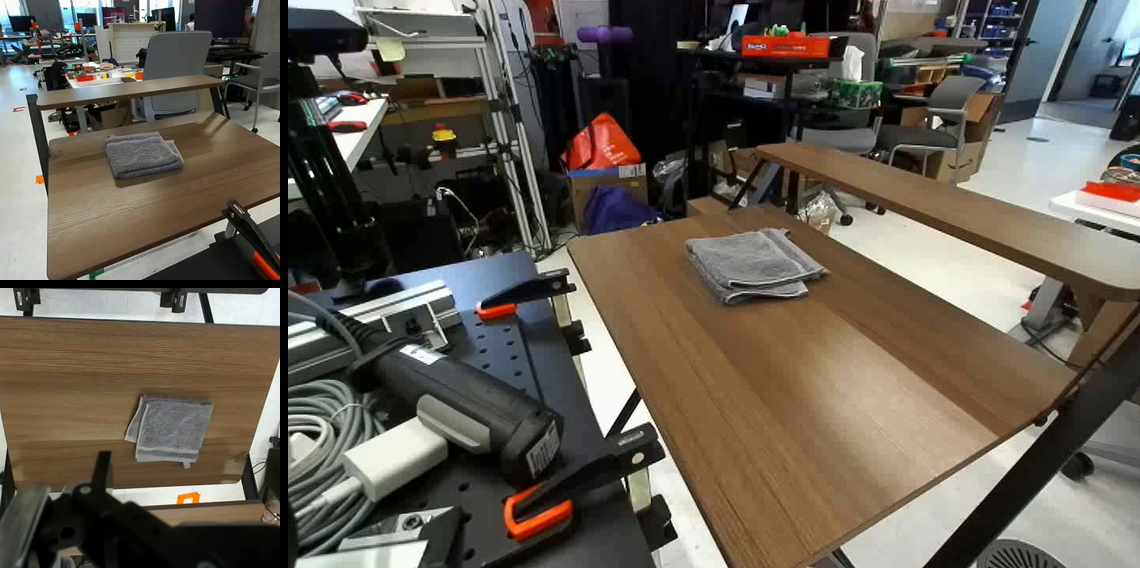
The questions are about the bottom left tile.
<question>width of the grey towel at (174,425)?</question>
<answer>0.201 metres</answer>
<question>The brown tabletop at (61,385) from the grey towel at (174,425), distance?</question>
<answer>0.287 metres</answer>
